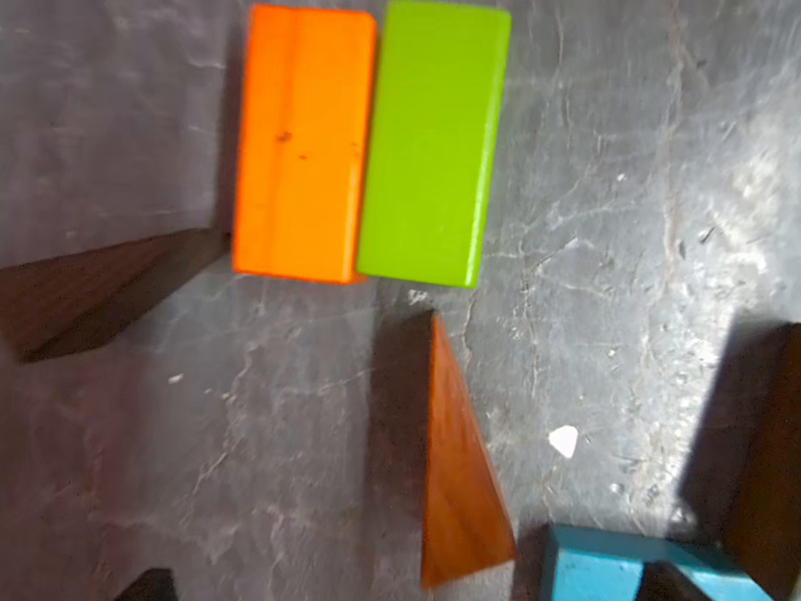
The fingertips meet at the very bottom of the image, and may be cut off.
Across and up/down, how far is the reddish-brown triangular wooden wedge located at [458, 475] from where the TCP is pointing, in inches?
Answer: 0.5 in right / 0.0 in up
How far ahead along the tool axis is the reddish-brown triangular wooden wedge located at [458, 475] from the TCP, in inches?
Answer: 1.1 in
